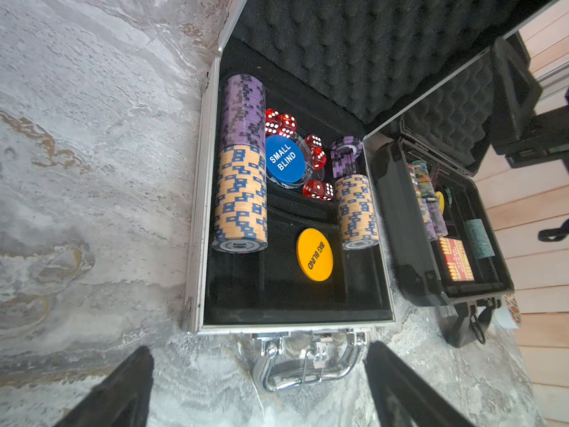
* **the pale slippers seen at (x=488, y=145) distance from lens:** pale slippers not found
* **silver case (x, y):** (x=202, y=185)
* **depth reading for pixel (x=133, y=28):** 196 mm
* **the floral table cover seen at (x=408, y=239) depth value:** not found
